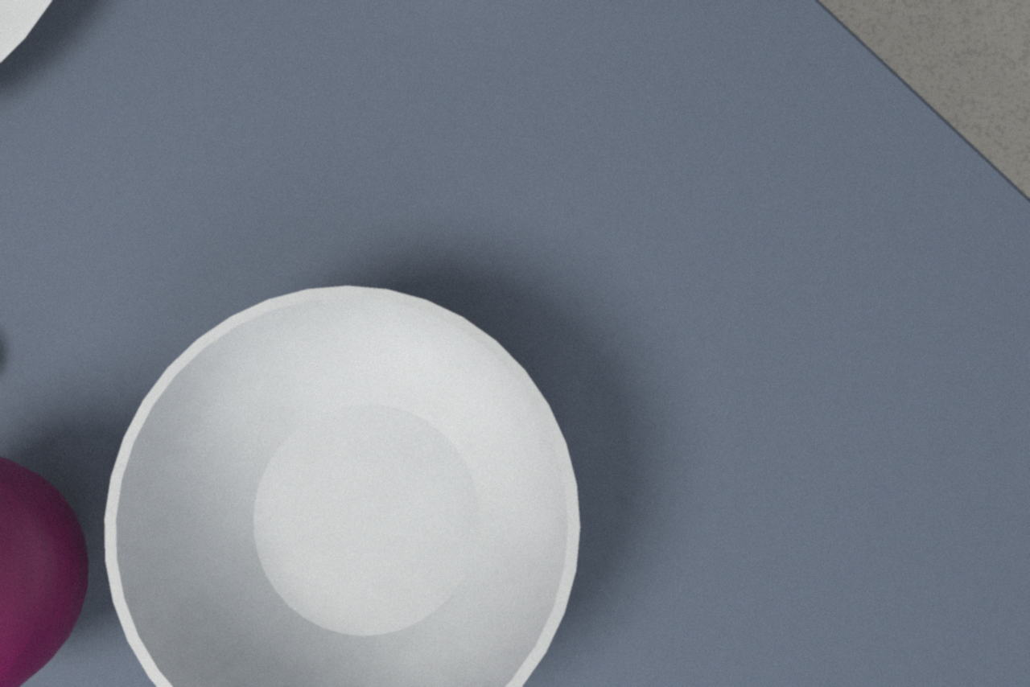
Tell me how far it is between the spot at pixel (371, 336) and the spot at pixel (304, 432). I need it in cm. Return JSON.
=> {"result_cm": 3.7}
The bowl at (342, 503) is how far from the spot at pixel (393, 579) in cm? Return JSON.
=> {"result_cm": 2.6}
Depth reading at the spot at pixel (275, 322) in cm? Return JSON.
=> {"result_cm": 27.6}
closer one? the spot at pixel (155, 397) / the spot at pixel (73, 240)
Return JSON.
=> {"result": "spot at pixel (155, 397)"}
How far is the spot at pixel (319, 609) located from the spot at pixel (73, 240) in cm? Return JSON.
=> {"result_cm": 13.6}
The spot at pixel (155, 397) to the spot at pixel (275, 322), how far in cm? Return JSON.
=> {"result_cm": 3.7}
